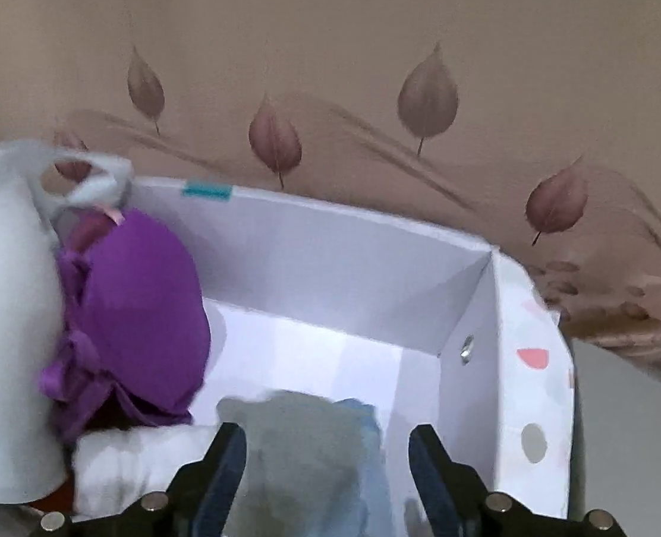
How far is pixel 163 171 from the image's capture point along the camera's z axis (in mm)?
425

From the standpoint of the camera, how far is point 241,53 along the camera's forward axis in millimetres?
293

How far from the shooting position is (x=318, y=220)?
0.715 feet

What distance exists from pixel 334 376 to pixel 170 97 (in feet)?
1.10

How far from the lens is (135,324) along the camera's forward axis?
0.18m

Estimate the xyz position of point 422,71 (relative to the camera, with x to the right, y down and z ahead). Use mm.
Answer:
(76, -168, 269)

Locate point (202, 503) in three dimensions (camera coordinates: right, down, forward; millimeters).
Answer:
(-30, 52, 67)

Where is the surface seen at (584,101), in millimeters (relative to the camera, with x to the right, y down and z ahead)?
(204, -148, 224)

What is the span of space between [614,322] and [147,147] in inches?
24.06

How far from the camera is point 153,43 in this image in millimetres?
289

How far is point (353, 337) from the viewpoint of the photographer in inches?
11.07

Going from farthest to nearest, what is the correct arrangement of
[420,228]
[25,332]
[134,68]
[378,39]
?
[134,68] > [378,39] > [420,228] > [25,332]

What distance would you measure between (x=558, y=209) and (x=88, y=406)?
0.40 meters

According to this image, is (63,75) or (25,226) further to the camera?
(63,75)

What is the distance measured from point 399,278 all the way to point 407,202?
0.18 meters

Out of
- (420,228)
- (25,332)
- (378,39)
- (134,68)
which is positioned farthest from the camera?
(134,68)

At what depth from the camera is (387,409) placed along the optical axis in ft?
0.79

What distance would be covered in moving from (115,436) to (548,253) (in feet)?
1.41

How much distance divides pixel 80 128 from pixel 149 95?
0.407 ft

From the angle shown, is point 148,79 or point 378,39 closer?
point 378,39

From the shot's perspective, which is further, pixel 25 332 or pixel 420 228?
pixel 420 228

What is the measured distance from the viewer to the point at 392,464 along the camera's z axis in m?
0.21

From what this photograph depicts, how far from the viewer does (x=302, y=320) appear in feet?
0.93
